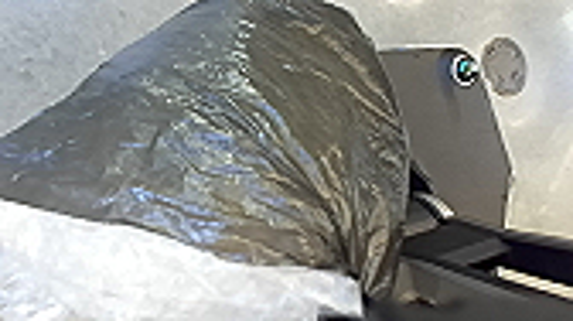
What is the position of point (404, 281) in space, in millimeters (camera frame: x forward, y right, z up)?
(265, 101, -104)

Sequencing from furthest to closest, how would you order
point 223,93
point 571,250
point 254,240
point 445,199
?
point 445,199
point 571,250
point 223,93
point 254,240

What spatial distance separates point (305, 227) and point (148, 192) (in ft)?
0.217

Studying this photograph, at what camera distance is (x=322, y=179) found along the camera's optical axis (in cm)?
12.3

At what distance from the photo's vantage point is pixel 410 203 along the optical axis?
1.237 feet

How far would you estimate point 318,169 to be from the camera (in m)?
0.126

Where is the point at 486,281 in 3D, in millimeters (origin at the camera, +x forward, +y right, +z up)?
(210, 136, -82)

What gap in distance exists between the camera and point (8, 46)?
58.9 cm

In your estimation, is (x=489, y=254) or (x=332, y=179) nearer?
(x=332, y=179)

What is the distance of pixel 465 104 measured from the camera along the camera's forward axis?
55.5 cm

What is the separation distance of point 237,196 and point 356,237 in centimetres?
5.1

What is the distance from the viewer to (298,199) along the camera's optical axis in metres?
0.127

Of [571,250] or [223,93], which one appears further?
[571,250]

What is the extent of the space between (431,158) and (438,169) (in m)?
0.021

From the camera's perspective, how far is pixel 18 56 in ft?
1.964

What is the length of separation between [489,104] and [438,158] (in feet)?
0.539

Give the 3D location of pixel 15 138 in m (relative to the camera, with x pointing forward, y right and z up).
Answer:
(0.158, -0.139, 0.011)

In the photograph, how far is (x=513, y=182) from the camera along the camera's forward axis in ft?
1.890

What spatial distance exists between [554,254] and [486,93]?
407 mm

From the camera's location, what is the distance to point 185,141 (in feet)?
0.465

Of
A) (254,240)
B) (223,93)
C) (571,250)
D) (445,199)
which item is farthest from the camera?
(445,199)

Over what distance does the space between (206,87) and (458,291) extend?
219mm

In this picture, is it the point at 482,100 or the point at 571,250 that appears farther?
the point at 482,100
